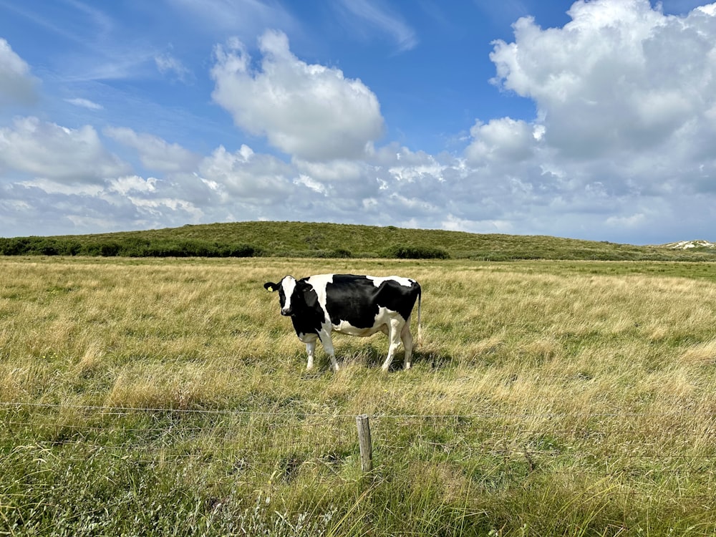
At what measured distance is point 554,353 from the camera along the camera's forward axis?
8.01m

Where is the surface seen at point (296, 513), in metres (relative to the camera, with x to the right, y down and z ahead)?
(-0.44, 1.73, 2.81)

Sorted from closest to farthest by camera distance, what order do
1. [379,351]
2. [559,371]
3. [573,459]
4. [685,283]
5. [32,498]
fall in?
[32,498], [573,459], [559,371], [379,351], [685,283]

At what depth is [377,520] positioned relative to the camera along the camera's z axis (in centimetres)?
278

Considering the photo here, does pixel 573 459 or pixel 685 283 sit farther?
pixel 685 283

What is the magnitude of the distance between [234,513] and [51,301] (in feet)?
44.0

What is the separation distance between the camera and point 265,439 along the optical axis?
393 centimetres

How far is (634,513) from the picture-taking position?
9.34ft

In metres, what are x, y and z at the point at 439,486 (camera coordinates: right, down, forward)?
(0.63, 1.68, 3.07)

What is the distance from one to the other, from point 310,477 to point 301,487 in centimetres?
31

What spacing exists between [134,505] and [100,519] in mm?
250

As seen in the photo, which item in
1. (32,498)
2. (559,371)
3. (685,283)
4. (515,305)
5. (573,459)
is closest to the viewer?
(32,498)

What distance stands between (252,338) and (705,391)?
25.3ft

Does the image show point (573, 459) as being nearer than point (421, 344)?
Yes

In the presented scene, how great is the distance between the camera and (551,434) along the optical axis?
4.21 meters

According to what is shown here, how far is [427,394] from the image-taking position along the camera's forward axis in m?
5.38

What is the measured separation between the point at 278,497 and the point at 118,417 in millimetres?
2673

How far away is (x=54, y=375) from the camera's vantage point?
18.9ft

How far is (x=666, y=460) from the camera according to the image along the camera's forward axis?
11.8 feet

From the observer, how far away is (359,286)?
732 cm

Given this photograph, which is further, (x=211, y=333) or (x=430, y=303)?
(x=430, y=303)

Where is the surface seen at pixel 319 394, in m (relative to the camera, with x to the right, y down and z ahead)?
(-0.53, 1.75, 5.51)

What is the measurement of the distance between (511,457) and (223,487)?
2.63 meters
